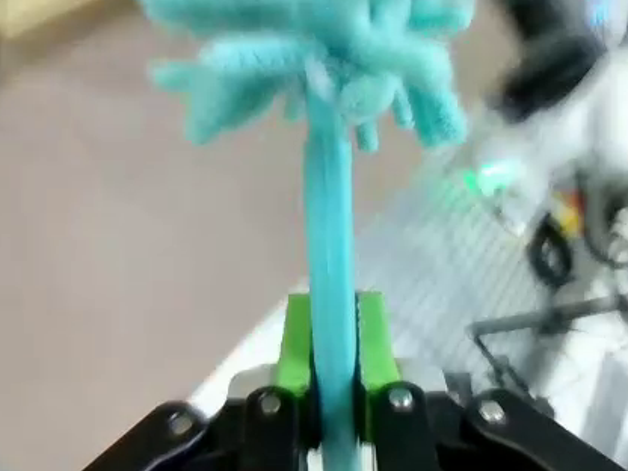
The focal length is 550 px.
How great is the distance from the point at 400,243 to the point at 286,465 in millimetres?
893

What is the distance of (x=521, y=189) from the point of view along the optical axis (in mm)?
1080

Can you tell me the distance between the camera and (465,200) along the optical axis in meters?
1.09

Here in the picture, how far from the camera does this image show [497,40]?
1051 mm

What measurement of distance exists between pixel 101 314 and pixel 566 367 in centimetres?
86.5

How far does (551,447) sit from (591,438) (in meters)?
1.08

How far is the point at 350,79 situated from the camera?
0.10 metres

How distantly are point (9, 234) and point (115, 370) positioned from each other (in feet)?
0.60

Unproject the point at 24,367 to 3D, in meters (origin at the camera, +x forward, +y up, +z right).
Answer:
(0.502, -0.140, -0.298)

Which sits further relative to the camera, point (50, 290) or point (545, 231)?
point (545, 231)

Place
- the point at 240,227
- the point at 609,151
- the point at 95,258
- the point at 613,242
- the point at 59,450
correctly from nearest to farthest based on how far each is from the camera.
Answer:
the point at 59,450 → the point at 95,258 → the point at 240,227 → the point at 609,151 → the point at 613,242

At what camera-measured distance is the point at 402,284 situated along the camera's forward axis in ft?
3.13

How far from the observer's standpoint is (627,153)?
822mm

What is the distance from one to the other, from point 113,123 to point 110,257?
15.9cm

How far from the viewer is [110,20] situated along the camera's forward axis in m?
0.63

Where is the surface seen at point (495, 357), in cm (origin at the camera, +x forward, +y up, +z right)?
(103.5, -24.6, 36.0)

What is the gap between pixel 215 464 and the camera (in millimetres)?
105

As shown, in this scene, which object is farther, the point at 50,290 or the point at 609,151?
the point at 609,151

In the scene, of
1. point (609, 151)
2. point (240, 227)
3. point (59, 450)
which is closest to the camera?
point (59, 450)

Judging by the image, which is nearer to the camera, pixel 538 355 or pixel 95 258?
pixel 95 258

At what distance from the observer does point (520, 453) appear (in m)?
0.09

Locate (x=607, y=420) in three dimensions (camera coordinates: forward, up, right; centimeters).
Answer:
(101.1, -40.6, 62.0)

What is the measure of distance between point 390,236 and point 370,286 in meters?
0.10
